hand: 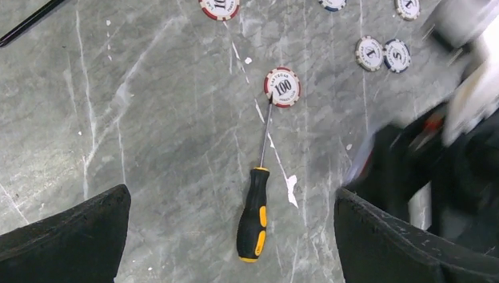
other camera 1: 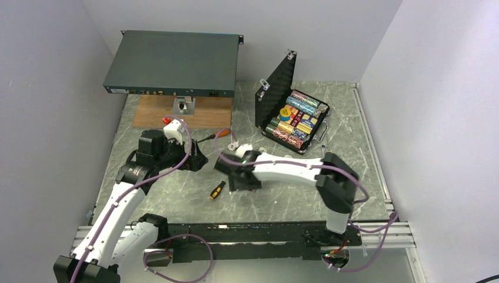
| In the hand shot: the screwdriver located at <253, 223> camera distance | 30.2 cm |
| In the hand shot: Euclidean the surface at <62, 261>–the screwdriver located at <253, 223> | 22.1 cm |
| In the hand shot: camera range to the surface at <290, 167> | 34.7 cm |
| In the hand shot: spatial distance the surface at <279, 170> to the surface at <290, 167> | 1.2 cm |
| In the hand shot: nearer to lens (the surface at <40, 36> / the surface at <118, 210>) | the surface at <118, 210> |
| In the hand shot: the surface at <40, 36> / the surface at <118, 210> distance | 20.8 cm |
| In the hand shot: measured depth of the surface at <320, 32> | 37.3 cm |
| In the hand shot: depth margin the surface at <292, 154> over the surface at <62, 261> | 25.7 cm |
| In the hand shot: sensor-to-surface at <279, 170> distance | 34.2 cm |
